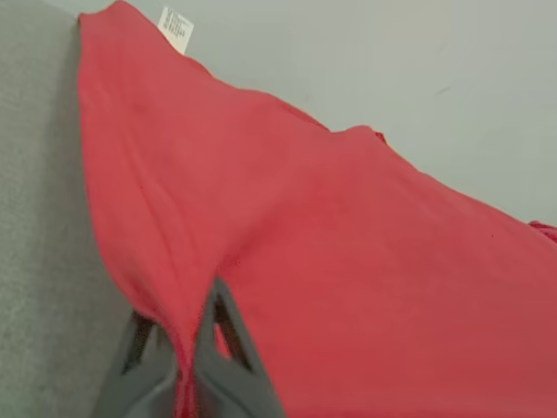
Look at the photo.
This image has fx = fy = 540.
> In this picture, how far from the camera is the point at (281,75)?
Looks like 592 millimetres.
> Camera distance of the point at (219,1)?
Roughly 534 millimetres.
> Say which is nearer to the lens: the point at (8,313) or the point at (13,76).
The point at (8,313) is in front.
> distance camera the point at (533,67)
Around 624 millimetres.
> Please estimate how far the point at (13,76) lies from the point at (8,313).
It comes to 113 millimetres.
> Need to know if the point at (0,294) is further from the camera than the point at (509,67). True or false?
False
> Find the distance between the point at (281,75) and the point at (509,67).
~236 millimetres
